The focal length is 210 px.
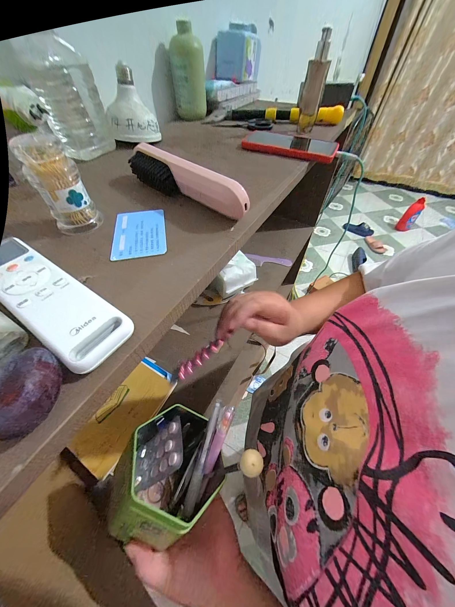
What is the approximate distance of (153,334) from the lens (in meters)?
0.158

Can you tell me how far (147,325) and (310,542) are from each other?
19.1 cm

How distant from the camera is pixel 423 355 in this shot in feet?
0.518

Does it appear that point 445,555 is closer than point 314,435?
Yes

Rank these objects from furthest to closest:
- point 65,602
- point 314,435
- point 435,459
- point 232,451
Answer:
point 232,451
point 65,602
point 314,435
point 435,459

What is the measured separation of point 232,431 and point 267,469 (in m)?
1.023

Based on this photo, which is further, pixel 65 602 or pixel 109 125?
pixel 109 125

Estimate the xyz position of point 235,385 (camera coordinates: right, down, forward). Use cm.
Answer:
(4.5, 48.2, 122.7)

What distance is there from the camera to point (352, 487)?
0.464 ft

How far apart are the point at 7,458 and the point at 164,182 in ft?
0.942

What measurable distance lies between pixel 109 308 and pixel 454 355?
243mm

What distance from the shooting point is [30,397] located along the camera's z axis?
104 millimetres

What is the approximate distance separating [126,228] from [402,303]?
0.942 feet

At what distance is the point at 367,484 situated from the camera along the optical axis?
0.440ft

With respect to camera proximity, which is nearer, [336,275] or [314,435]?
[314,435]

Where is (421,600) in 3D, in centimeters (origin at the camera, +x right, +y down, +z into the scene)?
(9.4, 14.5, 10.2)

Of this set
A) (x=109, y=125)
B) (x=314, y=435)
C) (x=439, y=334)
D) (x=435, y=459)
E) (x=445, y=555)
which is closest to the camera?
(x=445, y=555)

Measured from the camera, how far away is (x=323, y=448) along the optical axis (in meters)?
0.168

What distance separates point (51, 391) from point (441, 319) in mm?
263

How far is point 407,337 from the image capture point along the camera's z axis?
171mm

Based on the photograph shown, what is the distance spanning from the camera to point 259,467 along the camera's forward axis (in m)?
0.195

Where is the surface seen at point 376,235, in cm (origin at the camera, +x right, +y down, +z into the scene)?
(155.7, -71.3, 218.9)

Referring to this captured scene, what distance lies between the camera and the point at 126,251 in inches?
8.25
